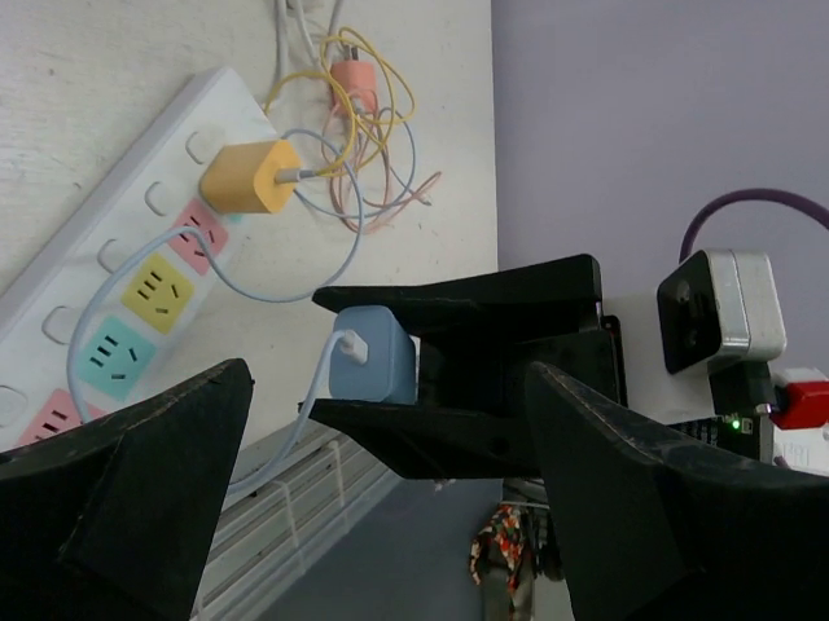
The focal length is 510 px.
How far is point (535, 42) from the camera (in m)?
0.789
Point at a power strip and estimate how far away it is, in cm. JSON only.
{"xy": [148, 197], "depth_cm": 26.8}
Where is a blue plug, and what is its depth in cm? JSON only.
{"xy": [386, 378], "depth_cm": 20.8}
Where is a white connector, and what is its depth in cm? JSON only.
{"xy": [352, 346], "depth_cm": 20.7}
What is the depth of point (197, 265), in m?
0.300
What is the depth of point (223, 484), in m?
0.129
